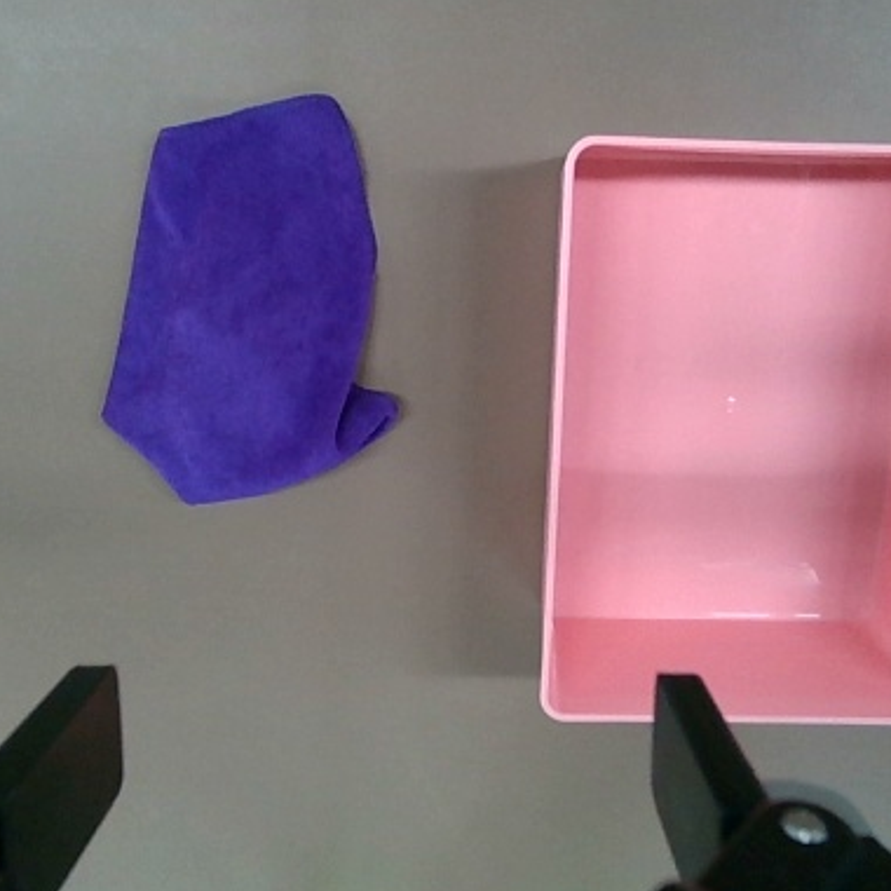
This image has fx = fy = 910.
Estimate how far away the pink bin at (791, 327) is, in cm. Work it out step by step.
Real size ~ 33.4 cm
Opposite edges: (786, 722), (807, 145)
Apparent size = sqrt((807 - 786)**2 + (722 - 145)**2) = 577 px
Depth = focal length * real size / apparent size = 910 * 33.4 / 577 = 52.7 cm
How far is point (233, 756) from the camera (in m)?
0.633
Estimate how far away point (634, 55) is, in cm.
52.6
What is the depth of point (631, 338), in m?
0.563
